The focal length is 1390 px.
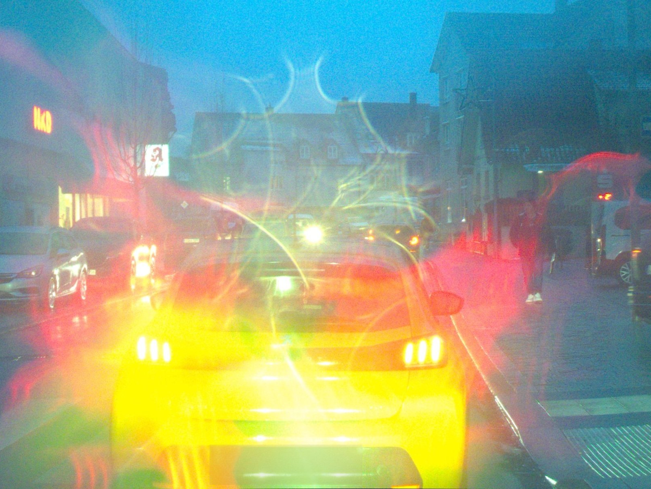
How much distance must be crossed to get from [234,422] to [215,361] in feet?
0.91

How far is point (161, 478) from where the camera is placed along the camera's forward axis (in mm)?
6056

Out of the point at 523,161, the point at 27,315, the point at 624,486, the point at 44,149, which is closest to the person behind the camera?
the point at 624,486

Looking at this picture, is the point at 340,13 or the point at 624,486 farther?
the point at 624,486

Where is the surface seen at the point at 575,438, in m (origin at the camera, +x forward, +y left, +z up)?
(9.72, -1.74, -1.35)

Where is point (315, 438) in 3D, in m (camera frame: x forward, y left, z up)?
(6.03, 0.04, -0.83)

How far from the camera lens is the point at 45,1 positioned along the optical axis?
228 ft

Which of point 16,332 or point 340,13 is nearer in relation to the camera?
point 340,13

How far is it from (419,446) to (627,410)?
202 inches

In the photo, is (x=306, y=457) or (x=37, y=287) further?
(x=37, y=287)

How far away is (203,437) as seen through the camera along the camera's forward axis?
6.07m

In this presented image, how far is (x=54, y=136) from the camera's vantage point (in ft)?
130

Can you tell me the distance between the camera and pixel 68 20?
229 feet

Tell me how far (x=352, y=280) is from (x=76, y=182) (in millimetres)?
36969

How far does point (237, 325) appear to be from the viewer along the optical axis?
6.15 meters

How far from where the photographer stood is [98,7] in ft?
229

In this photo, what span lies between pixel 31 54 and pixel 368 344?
6584 centimetres

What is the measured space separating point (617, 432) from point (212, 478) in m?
4.63

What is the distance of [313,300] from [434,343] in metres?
0.59

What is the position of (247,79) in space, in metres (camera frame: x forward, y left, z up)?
(6.05, 0.34, 0.71)

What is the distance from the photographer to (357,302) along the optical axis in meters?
6.15

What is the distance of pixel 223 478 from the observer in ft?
19.8

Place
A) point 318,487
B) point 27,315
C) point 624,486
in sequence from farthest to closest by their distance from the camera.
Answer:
point 27,315, point 624,486, point 318,487
